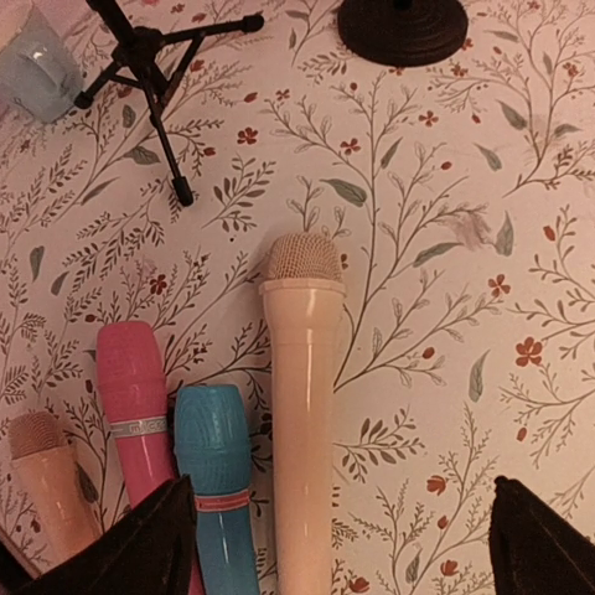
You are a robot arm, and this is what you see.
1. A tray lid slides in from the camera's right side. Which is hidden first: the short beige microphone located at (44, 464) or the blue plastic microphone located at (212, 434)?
the blue plastic microphone
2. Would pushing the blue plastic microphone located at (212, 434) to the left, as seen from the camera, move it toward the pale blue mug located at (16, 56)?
yes
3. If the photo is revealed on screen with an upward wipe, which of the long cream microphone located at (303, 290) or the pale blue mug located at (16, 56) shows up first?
the long cream microphone
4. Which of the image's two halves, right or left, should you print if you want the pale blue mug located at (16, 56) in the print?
left
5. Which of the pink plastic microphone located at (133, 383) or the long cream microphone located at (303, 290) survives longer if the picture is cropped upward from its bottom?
the long cream microphone
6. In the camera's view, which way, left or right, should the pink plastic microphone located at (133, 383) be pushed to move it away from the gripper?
left
